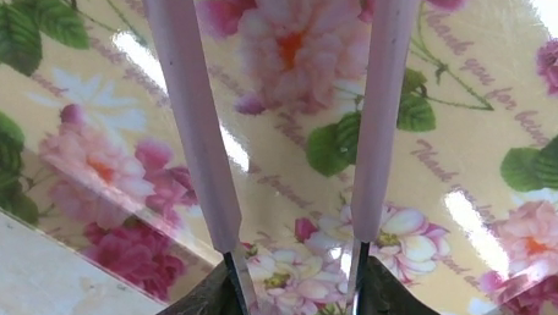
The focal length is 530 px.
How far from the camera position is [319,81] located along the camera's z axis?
12.7cm

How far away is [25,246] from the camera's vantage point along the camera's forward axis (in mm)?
176

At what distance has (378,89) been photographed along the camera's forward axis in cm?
11.6

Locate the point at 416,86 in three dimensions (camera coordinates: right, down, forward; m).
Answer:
(0.033, -0.017, 0.125)

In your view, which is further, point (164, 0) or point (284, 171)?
point (284, 171)

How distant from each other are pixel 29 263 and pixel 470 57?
0.152 m

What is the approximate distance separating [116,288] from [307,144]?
0.301 ft

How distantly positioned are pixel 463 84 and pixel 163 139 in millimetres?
77

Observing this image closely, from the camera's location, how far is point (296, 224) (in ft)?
0.502

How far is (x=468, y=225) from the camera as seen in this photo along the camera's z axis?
146mm

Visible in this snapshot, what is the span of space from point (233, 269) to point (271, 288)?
48 mm

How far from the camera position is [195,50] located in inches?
4.28

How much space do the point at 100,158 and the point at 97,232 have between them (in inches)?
0.88

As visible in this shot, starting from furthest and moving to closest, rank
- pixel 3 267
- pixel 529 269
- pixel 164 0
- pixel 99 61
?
pixel 3 267, pixel 529 269, pixel 99 61, pixel 164 0

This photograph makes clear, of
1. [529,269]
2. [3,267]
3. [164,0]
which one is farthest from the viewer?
[3,267]

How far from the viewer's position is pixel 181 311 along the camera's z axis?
0.099 meters

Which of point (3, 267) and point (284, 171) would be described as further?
point (3, 267)

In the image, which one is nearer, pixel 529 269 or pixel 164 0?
pixel 164 0

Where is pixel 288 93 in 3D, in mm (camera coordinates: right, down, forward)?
(3, -15, 130)

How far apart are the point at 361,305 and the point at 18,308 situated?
13.6 centimetres

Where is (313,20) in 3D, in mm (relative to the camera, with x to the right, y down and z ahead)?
(8, -30, 119)

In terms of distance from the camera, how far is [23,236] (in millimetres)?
174

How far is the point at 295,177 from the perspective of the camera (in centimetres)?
14.4
